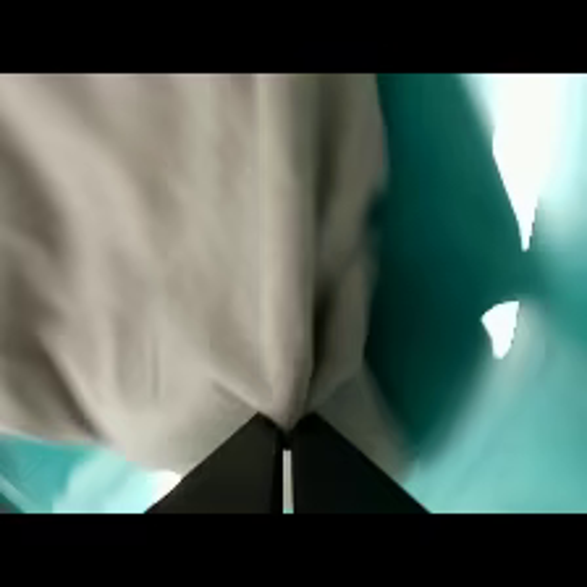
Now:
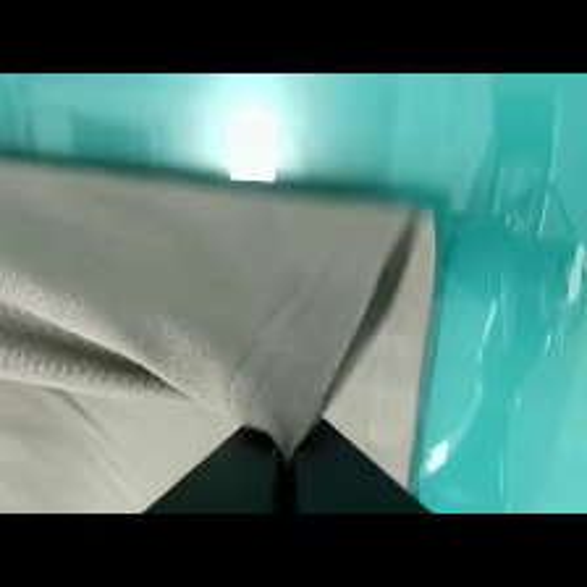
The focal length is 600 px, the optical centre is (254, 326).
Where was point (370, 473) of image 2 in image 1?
on the gripper
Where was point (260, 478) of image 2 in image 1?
on the gripper
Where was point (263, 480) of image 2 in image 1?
on the gripper
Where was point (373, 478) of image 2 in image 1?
on the gripper
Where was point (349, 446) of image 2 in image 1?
on the gripper
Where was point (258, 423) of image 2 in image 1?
on the gripper
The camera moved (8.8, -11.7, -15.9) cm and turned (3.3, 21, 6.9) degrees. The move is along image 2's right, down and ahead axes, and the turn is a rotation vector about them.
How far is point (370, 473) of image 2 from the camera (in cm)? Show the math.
In image 1: it moves with the camera, so can't triangulate
Depth ≈ 11.8 cm
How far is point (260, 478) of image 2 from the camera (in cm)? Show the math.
In image 1: it moves with the camera, so can't triangulate
Depth ≈ 11.9 cm
